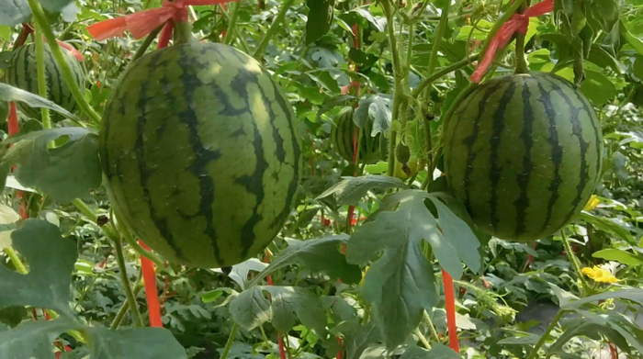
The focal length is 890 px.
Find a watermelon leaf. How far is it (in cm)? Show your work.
Position in the image: (407, 258)
Endpoints: (385, 341), (436, 196)
Size in the image = √((436 - 385)² + (341 - 196)²) = 154 px
Real size ≈ 13.7 cm
Distance = focal length · real size / size in the image = 890 · 13.7 / 154 = 79.2 cm
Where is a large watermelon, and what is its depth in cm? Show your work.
Position in the image: (200, 153)
Endpoints: (173, 47), (230, 263)
Size in the image = √((230 - 173)² + (263 - 47)²) = 223 px
Real size ≈ 19.2 cm
Distance = focal length · real size / size in the image = 890 · 19.2 / 223 = 76.6 cm
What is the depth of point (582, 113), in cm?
87.2
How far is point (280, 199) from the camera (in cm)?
79.3
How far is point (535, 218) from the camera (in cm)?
86.7
